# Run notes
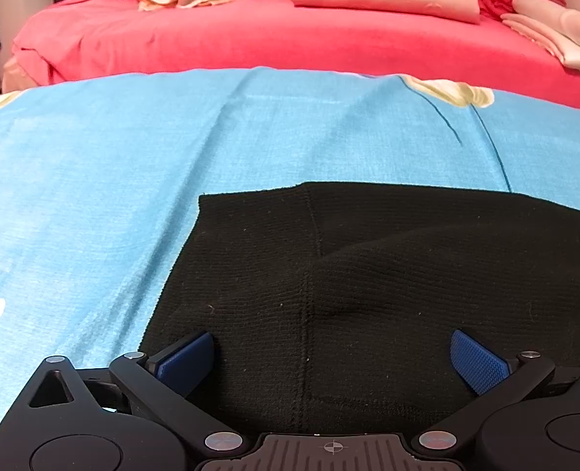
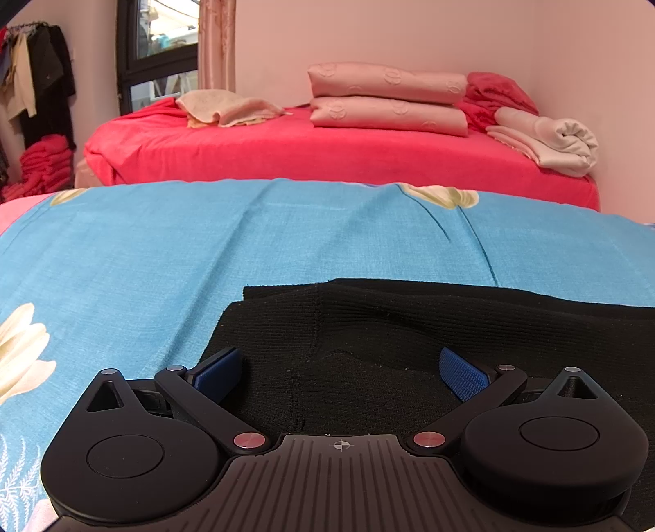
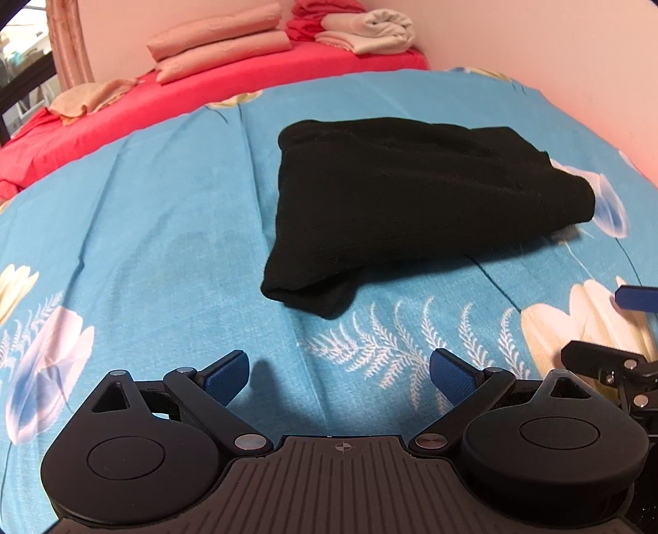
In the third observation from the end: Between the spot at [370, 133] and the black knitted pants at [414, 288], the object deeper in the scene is the spot at [370, 133].
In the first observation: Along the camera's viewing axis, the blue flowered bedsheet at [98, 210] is 9.3 inches out.
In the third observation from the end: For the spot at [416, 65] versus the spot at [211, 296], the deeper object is the spot at [416, 65].
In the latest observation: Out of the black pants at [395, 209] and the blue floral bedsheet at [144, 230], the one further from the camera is the blue floral bedsheet.
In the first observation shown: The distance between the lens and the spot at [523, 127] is 11.3 inches.
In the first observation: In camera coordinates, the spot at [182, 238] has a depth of 8.3 inches.
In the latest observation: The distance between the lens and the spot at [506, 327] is 6.8 inches.
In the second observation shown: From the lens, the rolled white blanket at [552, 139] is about 27.4 inches away.
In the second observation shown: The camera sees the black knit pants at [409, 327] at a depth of 6.2 inches.
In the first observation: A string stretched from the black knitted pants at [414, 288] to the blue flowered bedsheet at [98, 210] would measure 8.4 inches.
